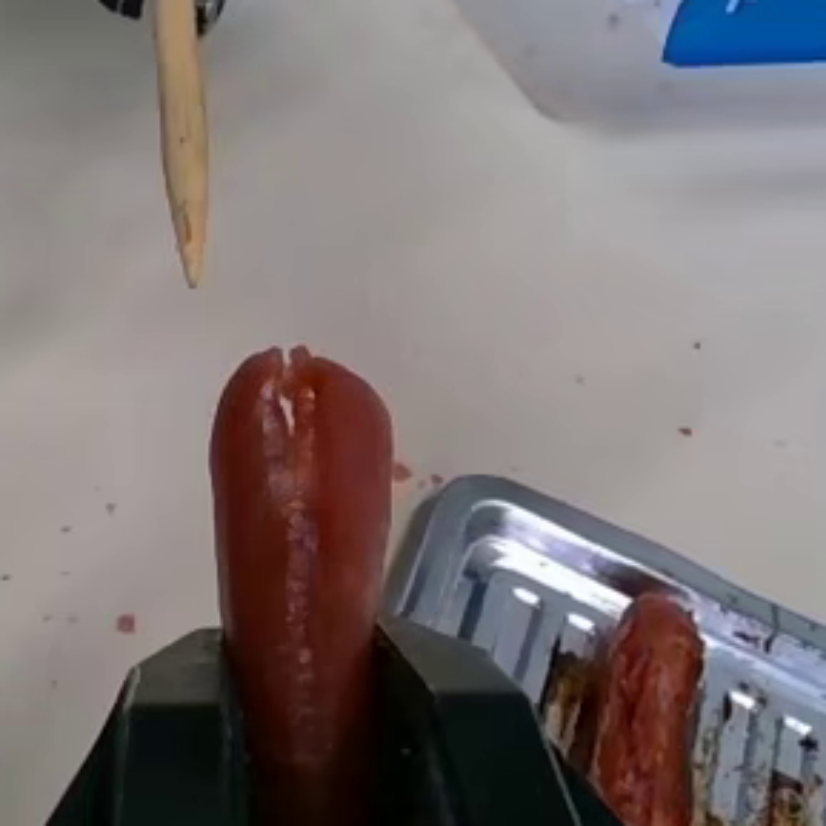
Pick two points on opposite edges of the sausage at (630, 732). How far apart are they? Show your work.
Physical span ≈ 1.6 cm
Endpoints: (595, 730), (689, 737)
Span in pixels = √((689 − 595)² + (737 − 730)²) = 94 px
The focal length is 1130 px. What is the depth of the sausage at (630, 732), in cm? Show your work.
Distance = focal length × physical span / span in pixels = 1130 × 1.6 / 94 = 19.2 cm
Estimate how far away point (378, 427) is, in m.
0.097
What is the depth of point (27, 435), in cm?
22.8
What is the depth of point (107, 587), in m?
0.214
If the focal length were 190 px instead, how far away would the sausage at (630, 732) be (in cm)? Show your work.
Distance = focal length × physical span / span in pixels = 190 × 1.6 / 94 = 3.2 cm
